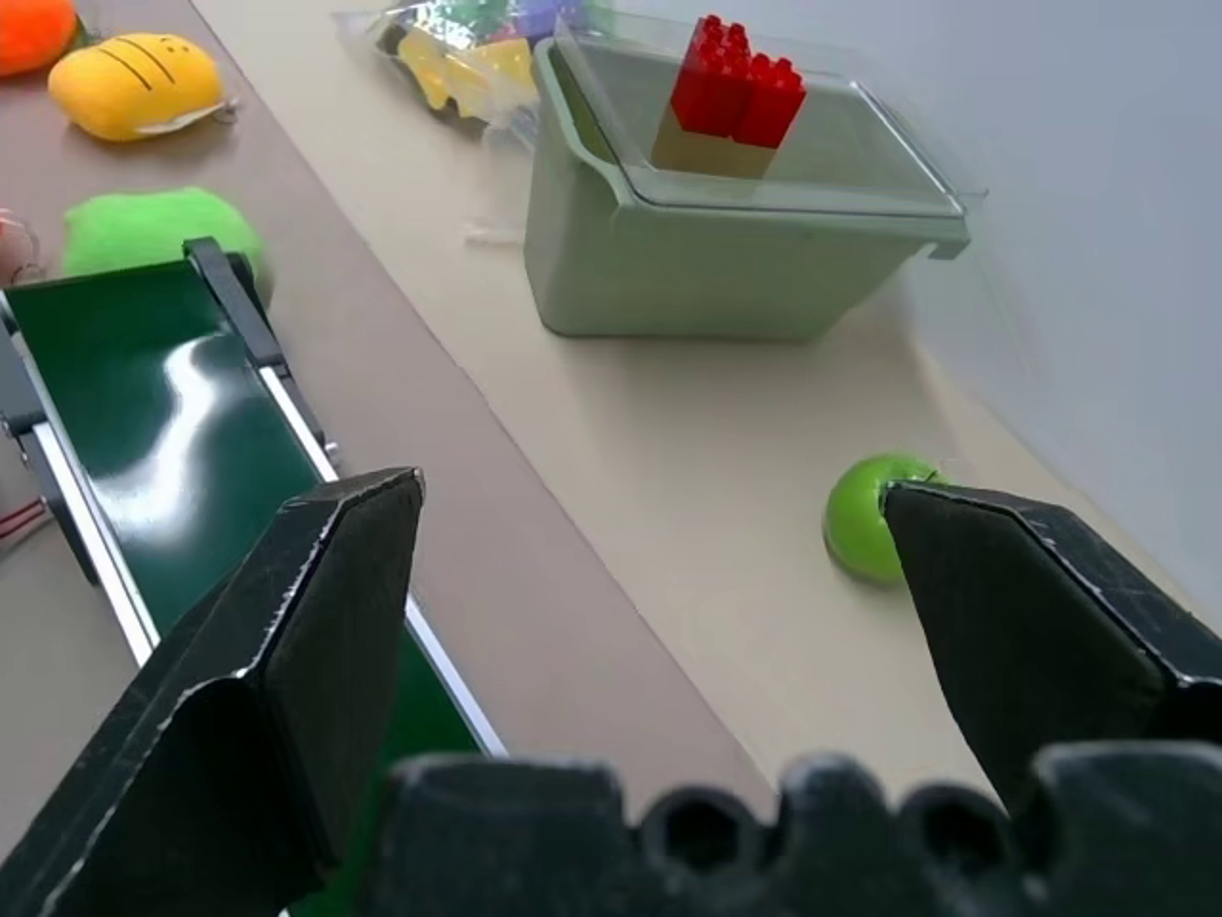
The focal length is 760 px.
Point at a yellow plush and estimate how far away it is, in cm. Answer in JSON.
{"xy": [134, 86], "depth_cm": 46.6}
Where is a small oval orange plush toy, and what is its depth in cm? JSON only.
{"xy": [41, 42], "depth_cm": 49.2}
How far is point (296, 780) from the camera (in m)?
0.062
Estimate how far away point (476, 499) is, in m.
0.420
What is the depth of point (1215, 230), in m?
0.463
